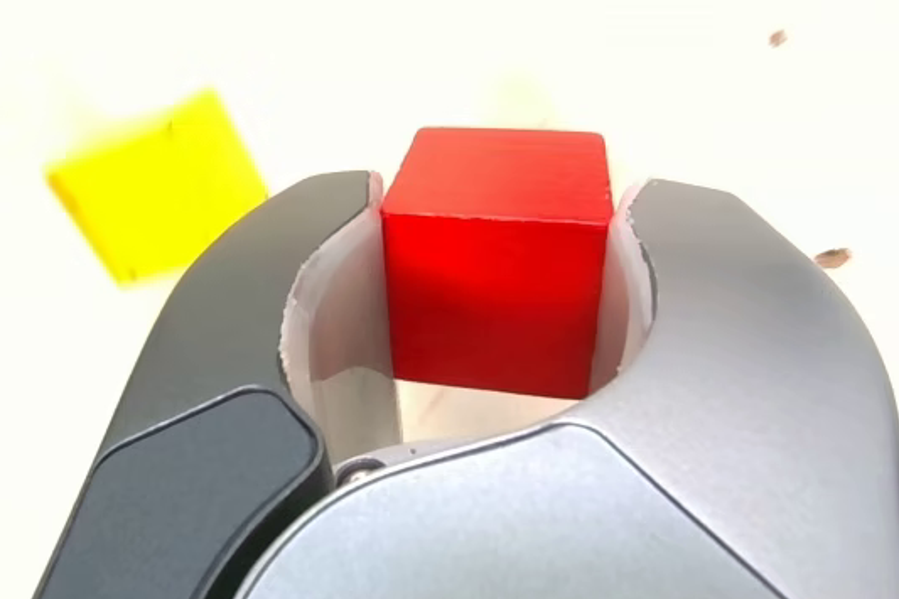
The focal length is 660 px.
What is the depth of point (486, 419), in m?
0.249
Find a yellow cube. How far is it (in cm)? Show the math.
Pixel: (159, 189)
Endpoints: (85, 233), (246, 152)
Apparent span = √((246 − 85)² + (233 − 152)²) = 180 px
Real span ≈ 5.3 cm
Distance from the camera = focal length × real span ÷ apparent span = 660 × 5.3 ÷ 180 = 19.4 cm
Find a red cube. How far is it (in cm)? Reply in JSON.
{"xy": [488, 260], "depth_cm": 10.9}
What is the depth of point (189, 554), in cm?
6.0
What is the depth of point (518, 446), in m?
0.062
